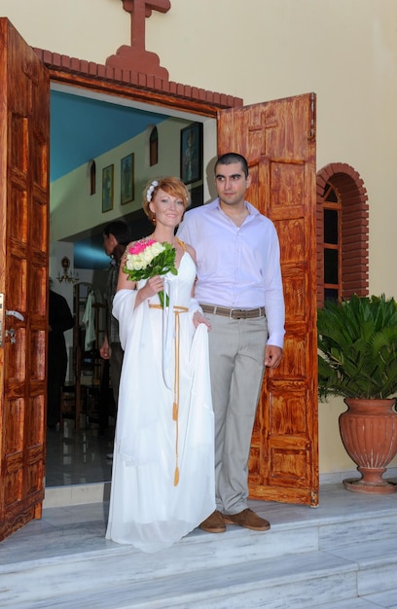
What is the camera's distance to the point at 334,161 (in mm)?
6328

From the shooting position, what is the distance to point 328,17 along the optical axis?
248 inches

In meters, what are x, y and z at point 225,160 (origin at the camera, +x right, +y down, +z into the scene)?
(0.15, -0.82, 4.24)

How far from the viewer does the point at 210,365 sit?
14.1ft

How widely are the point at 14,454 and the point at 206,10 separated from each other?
357 cm

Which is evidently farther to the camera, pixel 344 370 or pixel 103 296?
pixel 103 296

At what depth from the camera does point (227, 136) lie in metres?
5.39

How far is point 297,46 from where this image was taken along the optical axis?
241 inches

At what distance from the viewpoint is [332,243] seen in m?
6.64

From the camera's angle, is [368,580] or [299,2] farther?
[299,2]

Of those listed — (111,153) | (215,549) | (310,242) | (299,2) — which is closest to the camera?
(215,549)

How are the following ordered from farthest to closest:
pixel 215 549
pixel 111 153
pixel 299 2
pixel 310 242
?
1. pixel 111 153
2. pixel 299 2
3. pixel 310 242
4. pixel 215 549

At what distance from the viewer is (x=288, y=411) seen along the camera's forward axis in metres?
5.16

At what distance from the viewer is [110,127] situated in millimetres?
9875

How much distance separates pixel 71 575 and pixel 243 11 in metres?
4.32

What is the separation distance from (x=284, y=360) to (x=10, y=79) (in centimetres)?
255

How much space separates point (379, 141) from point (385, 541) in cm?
349

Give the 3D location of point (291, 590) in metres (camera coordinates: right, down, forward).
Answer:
(0.49, 1.52, 3.97)

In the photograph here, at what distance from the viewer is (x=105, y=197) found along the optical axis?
11.3 m

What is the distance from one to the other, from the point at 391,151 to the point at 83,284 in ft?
23.7

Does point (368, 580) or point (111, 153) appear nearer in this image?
point (368, 580)

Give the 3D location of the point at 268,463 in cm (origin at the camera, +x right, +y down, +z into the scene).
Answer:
(48, 110, 518)

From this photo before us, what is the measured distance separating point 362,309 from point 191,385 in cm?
212
